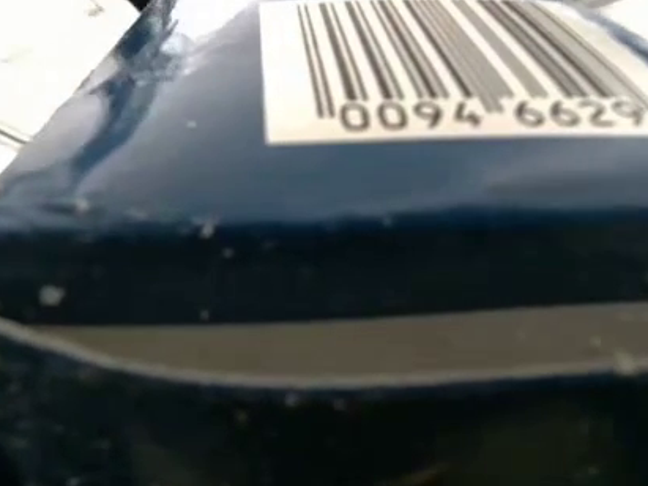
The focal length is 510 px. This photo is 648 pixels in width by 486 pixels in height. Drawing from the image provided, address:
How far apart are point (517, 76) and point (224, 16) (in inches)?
1.85

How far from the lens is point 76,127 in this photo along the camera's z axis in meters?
0.061

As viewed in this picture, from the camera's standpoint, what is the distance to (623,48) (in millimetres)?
74

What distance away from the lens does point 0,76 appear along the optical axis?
2.330 metres

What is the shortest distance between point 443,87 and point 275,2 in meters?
0.037

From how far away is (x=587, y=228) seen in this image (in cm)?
4.9

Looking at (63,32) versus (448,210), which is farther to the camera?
(63,32)

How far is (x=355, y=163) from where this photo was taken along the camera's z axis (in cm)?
5.4

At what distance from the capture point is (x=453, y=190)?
0.169 feet

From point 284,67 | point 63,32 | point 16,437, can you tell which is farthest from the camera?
point 63,32

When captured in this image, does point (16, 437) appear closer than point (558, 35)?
Yes

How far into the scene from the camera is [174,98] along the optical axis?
64mm

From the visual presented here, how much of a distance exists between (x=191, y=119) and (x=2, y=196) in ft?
0.072

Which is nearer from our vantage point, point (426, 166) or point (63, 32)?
point (426, 166)

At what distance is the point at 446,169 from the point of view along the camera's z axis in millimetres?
54

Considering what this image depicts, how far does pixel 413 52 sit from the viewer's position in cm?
7.2

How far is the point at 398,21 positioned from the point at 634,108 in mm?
36

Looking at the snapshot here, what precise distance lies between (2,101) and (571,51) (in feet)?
9.797

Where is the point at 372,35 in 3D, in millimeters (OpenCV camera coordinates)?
(7, -31, 75)

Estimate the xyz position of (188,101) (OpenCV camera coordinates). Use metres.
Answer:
(-0.017, -0.018, 0.063)

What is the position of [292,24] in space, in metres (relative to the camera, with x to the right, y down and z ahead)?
(-0.005, -0.034, 0.078)

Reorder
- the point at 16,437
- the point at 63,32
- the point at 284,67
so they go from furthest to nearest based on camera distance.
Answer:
1. the point at 63,32
2. the point at 284,67
3. the point at 16,437

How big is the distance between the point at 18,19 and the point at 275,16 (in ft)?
8.432
